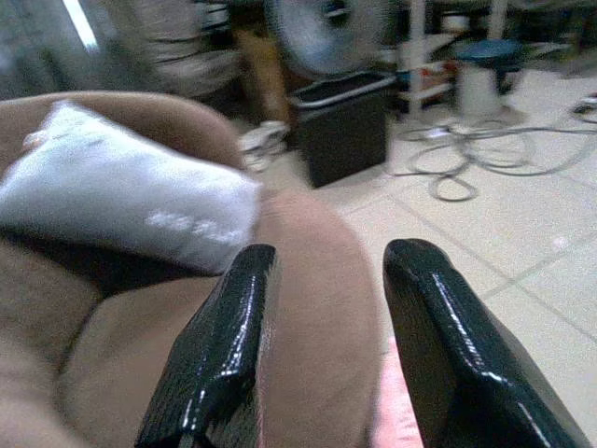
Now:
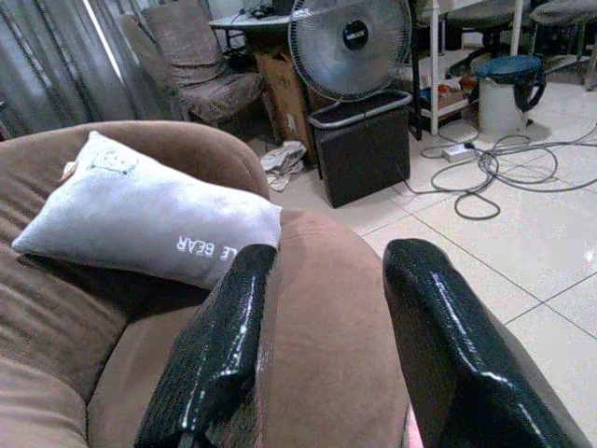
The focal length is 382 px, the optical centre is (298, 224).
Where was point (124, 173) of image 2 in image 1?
[94, 144]
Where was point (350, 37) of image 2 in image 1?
[330, 15]
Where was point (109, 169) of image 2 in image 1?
[78, 140]
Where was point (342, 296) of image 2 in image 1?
[318, 271]
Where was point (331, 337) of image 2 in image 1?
[306, 310]
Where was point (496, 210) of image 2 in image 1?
[472, 193]
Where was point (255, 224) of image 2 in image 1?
[232, 200]
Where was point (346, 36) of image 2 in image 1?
[327, 14]
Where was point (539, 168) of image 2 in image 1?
[513, 153]
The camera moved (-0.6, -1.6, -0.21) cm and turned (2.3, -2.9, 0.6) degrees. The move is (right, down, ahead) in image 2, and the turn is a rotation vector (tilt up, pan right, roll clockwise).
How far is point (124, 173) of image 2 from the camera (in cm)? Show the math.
Match in image 1: (94, 144)
Lens distortion: small
Without the rotation = (94, 144) rotated by (-2.3, 2.9, -0.6) degrees = (119, 164)
Parallax in y = 164 − 173 = -9 px, too small to triangulate
Estimated depth ≈ 66.2 cm
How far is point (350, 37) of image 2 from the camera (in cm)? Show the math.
Match in image 1: (330, 15)
Lens distortion: small
Without the rotation = (330, 15) rotated by (-2.3, 2.9, -0.6) degrees = (347, 33)
Parallax in y = 33 − 37 = -4 px, too small to triangulate
Estimated depth ≈ 132.3 cm
